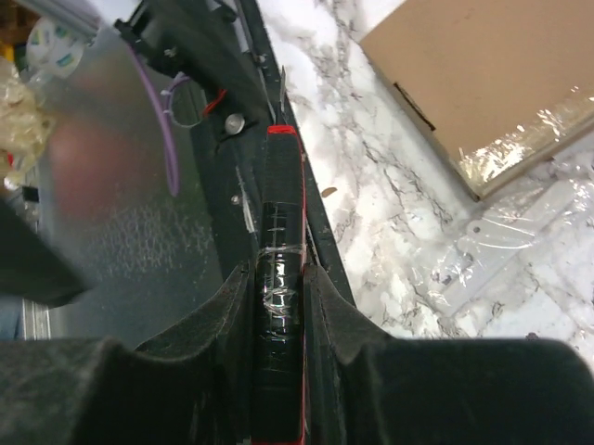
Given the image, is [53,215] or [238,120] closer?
[238,120]

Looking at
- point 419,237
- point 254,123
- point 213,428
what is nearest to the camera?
point 213,428

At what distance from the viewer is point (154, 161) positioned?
1.790 ft

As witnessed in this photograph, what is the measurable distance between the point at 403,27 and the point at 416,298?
25.1 cm

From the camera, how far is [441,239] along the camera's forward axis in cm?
34.4

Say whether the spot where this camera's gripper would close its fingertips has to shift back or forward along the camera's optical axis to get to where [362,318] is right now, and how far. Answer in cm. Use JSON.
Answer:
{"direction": "back", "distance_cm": 6.1}

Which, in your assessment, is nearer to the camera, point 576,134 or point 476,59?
point 576,134

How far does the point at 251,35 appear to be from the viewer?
48.8 cm

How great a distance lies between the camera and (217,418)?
0.209 feet

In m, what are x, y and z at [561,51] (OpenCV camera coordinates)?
(0.193, -0.128, 0.264)

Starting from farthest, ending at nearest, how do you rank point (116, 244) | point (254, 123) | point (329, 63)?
point (116, 244) → point (254, 123) → point (329, 63)

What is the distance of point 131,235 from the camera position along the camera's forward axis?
550 millimetres

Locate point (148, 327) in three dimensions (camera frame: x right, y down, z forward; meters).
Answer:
(-0.213, 0.144, 0.507)

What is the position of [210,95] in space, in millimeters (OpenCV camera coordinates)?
(-125, -182, 507)

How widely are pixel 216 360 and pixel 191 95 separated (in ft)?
1.756

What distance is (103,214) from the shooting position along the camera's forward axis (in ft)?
1.934

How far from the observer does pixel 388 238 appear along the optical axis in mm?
368

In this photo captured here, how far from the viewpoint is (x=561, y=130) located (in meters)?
0.258

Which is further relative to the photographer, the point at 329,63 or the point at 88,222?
the point at 88,222

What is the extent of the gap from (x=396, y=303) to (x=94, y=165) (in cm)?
55.0

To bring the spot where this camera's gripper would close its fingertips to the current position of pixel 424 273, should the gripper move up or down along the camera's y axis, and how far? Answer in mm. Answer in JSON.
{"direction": "down", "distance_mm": 26}

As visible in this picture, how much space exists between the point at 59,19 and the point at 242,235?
53.6 cm

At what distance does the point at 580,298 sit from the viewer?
28.8 cm

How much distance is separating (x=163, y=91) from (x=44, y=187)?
1.116 ft

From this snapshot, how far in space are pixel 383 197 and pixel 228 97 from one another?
0.259 meters

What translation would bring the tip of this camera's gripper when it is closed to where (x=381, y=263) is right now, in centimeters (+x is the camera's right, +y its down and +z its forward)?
(8.9, 2.0, 21.9)

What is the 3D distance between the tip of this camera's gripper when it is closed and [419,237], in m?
0.239
